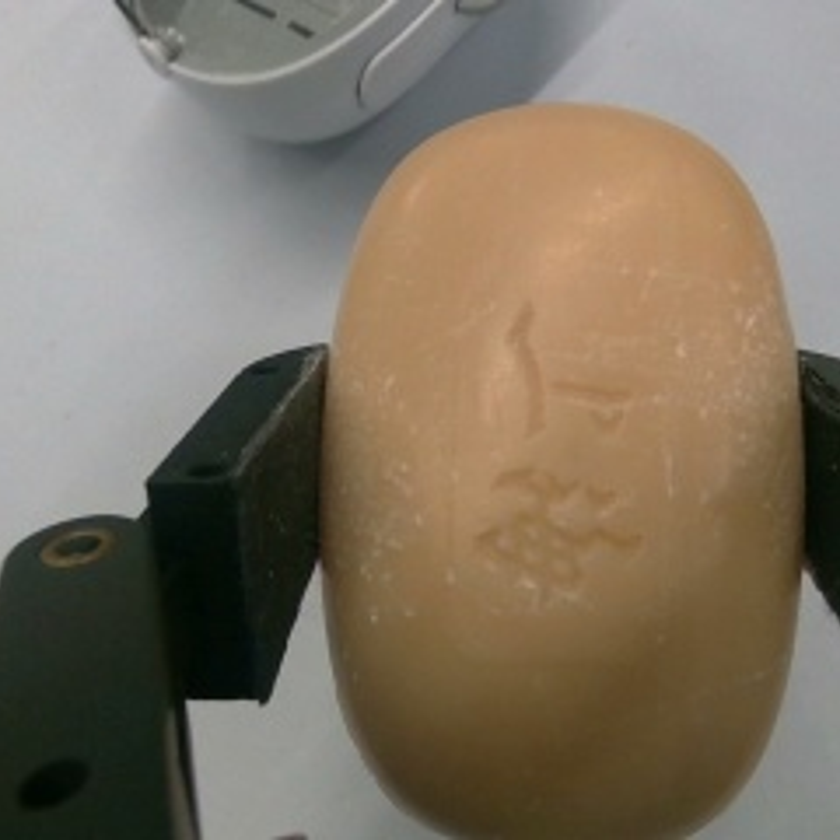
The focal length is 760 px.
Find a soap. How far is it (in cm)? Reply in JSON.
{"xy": [561, 537], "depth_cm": 8.0}
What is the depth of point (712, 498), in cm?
8.4
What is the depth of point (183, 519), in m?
0.072
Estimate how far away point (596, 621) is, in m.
0.079
